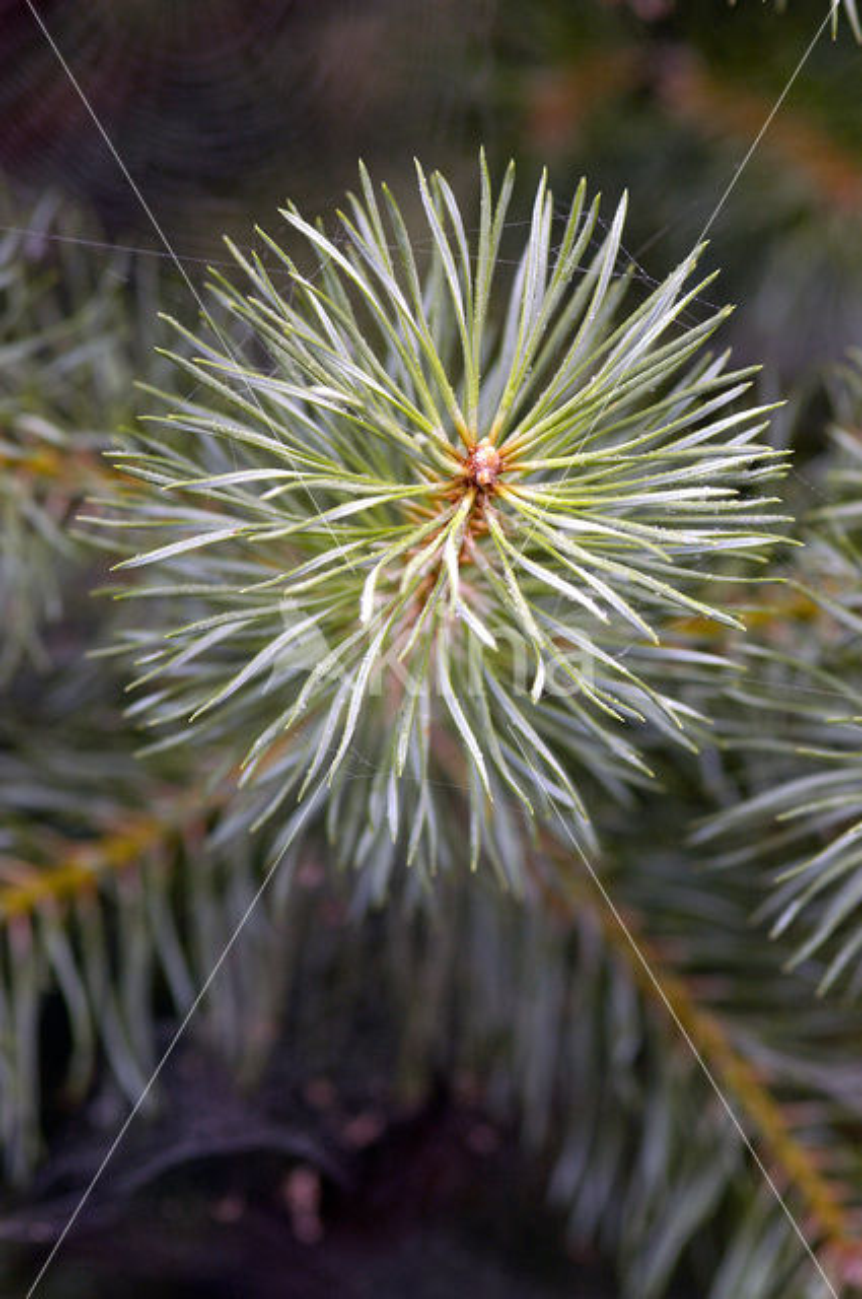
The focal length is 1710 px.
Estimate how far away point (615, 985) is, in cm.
25.9
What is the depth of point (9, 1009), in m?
0.255
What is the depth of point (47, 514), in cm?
25.1
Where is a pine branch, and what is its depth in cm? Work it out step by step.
Pixel: (441, 520)
Edge pixels: (264, 812), (623, 203)
Span in pixels = √((623 − 264)² + (812 − 203)²) = 707 px
Actual span ≈ 8.0 cm
Distance = focal length × actual span / span in pixels = 1710 × 8.0 / 707 = 19.3 cm
